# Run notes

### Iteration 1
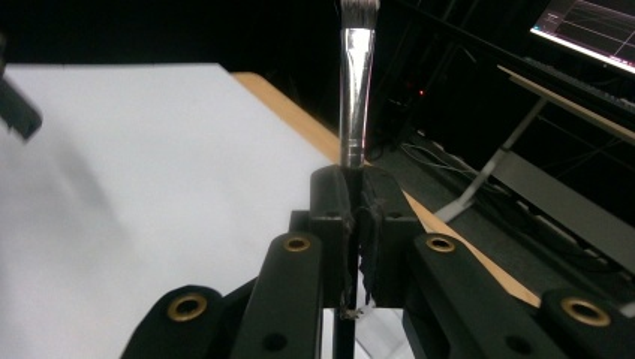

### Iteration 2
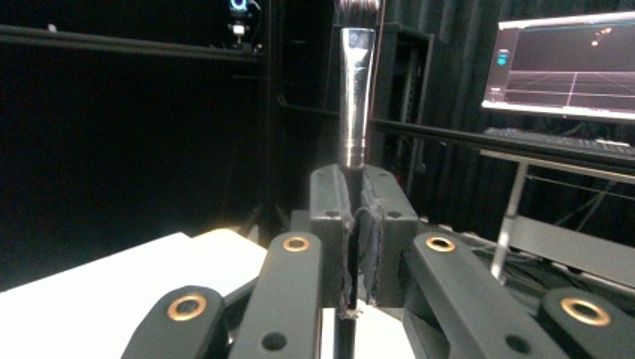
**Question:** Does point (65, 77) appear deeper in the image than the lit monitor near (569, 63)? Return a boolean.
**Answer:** false

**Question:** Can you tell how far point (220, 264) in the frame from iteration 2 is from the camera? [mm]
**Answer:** 533 millimetres

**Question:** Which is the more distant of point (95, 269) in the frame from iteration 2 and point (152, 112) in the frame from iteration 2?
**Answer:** point (152, 112) in the frame from iteration 2

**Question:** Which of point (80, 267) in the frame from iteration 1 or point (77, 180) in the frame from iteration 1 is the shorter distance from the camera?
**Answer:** point (80, 267) in the frame from iteration 1

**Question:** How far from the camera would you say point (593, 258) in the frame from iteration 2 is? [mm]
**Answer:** 1320 millimetres

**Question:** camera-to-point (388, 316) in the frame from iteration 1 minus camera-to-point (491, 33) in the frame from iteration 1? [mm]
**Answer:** -1540 millimetres

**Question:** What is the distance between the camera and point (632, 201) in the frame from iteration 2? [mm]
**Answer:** 1394 millimetres

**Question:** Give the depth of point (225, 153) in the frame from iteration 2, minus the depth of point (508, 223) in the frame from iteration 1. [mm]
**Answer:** -371 millimetres

